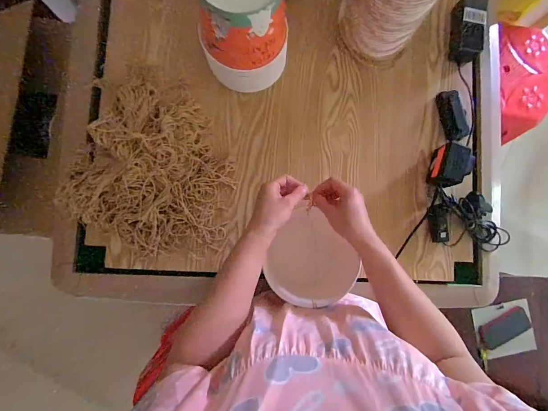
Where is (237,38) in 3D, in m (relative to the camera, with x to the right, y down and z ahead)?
(-0.058, -0.265, 0.489)

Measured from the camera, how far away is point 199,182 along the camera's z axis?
0.62m

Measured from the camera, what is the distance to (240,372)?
318 mm

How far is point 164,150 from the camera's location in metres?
0.59

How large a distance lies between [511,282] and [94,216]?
1.19 meters

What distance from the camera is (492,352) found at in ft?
3.06

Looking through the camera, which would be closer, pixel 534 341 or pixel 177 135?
pixel 177 135

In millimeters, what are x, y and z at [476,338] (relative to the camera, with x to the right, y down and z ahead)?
(646, 425, 948)

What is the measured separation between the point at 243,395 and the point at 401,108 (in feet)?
2.08

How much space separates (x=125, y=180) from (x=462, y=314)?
1044 millimetres

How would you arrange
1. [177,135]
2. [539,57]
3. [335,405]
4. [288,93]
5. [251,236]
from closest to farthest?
1. [335,405]
2. [251,236]
3. [177,135]
4. [288,93]
5. [539,57]

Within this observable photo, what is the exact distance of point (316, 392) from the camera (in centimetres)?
29.2

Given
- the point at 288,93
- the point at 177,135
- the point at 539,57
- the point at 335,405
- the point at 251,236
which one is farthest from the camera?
the point at 539,57

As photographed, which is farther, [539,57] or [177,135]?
[539,57]

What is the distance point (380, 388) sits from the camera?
0.29 metres

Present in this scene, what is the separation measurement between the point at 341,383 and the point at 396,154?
501mm

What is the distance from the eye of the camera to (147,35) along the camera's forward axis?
659 mm

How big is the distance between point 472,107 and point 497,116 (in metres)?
0.07

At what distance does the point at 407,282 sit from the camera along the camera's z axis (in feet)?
1.41

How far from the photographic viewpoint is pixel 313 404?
0.920ft

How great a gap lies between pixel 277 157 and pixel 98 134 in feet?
1.11

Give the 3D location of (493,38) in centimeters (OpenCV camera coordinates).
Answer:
(52.4, -40.0, 70.1)

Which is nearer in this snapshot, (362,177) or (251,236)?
(251,236)
